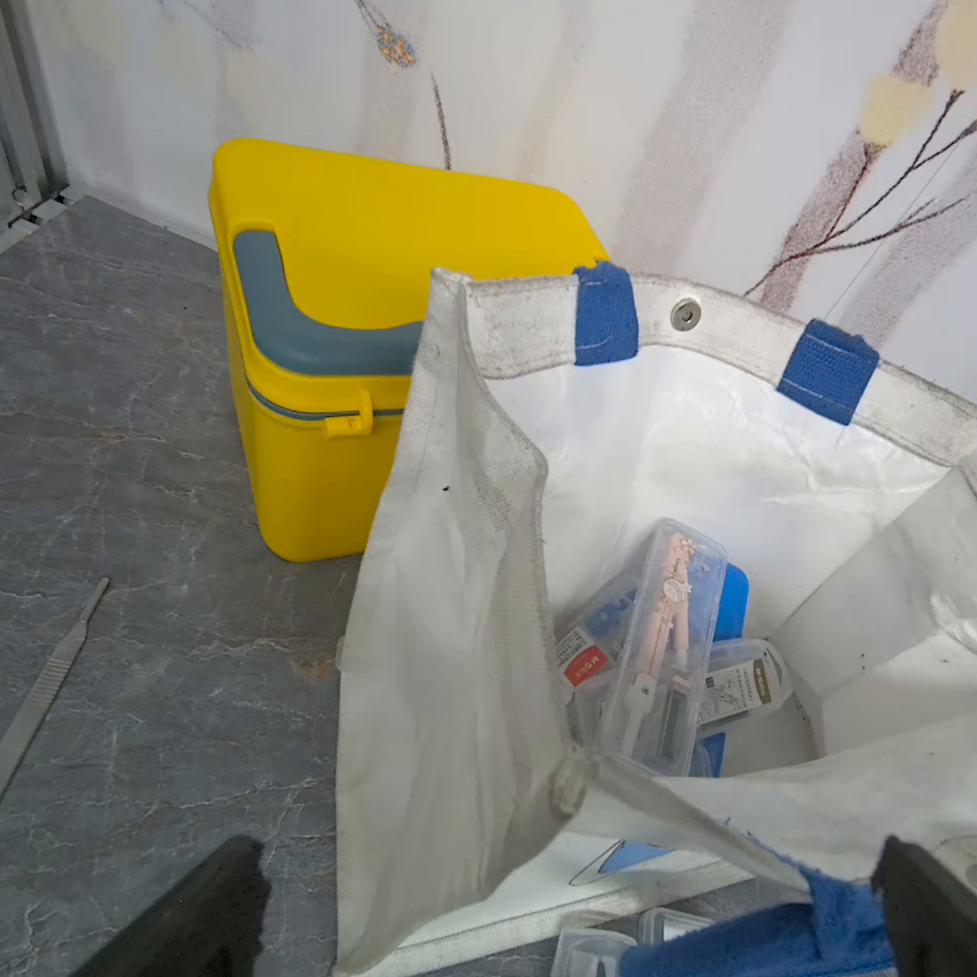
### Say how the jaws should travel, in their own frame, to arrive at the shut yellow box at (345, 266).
left by 10.0 centimetres, then up by 6.1 centimetres, then forward by 22.9 centimetres

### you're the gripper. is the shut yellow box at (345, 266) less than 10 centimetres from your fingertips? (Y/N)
N

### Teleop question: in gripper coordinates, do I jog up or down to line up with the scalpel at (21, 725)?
down

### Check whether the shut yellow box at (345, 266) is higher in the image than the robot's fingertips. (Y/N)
Y

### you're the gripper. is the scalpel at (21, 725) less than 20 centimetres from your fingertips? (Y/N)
N

